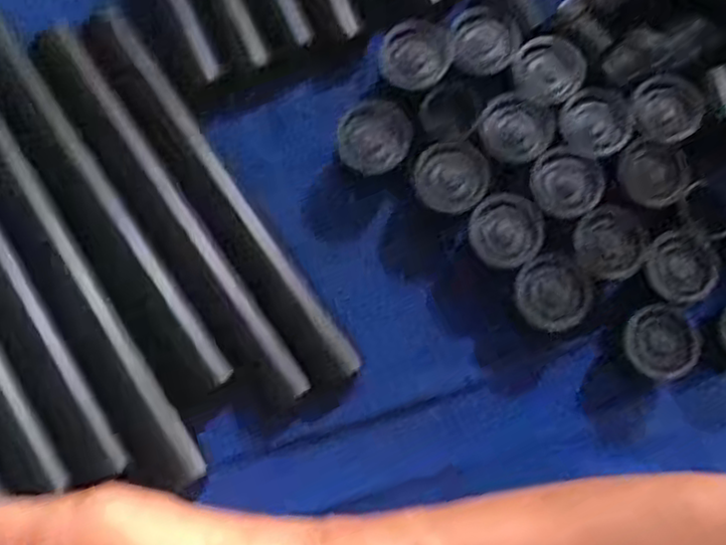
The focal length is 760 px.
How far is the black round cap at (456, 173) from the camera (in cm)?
35.9
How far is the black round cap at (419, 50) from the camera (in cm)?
37.1
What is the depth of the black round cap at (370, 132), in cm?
36.1
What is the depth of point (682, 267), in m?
0.34
